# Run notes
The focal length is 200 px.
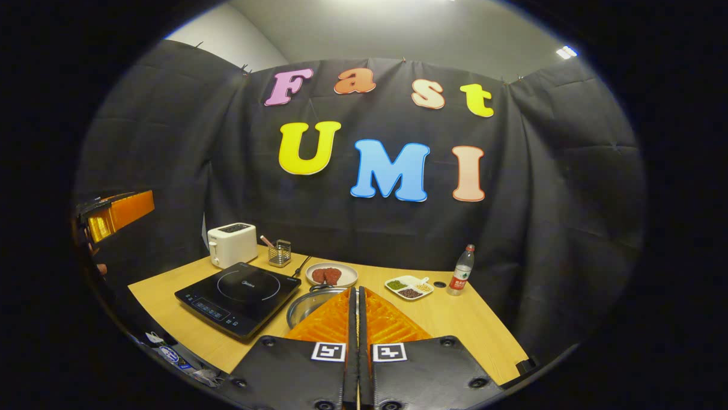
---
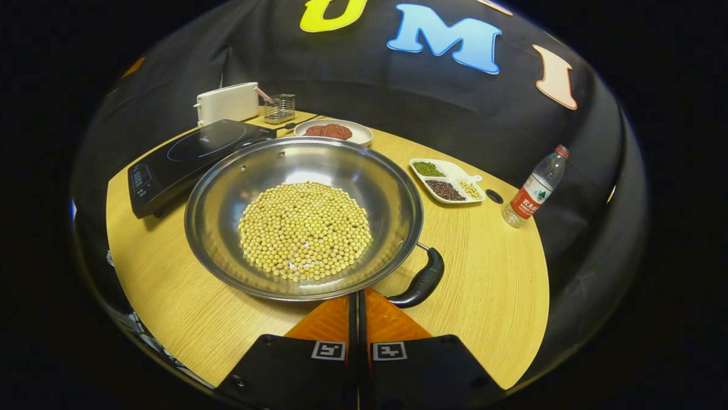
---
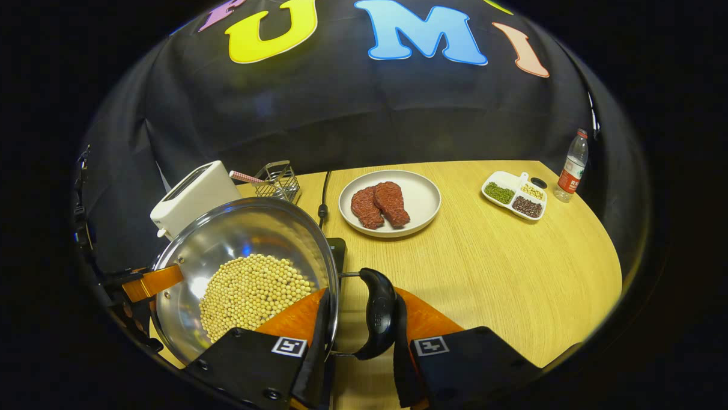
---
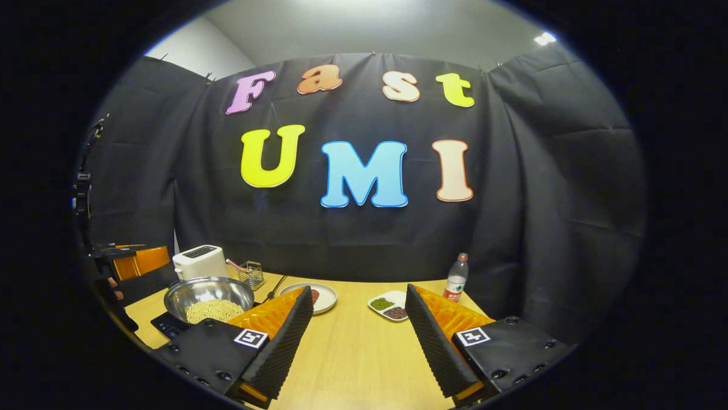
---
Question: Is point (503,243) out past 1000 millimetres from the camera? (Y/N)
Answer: N

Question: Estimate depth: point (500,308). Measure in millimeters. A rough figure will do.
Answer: 692 millimetres

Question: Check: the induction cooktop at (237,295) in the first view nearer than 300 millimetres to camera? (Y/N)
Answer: N

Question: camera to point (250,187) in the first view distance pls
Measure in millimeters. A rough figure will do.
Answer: 942 millimetres

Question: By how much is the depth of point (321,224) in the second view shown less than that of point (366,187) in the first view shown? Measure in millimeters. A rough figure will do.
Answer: 669 millimetres

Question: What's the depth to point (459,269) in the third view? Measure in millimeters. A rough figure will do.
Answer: 259 millimetres

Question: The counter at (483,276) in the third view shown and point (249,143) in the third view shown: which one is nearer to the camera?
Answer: the counter at (483,276) in the third view shown

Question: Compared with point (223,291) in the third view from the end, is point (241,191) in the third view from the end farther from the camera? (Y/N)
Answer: Y

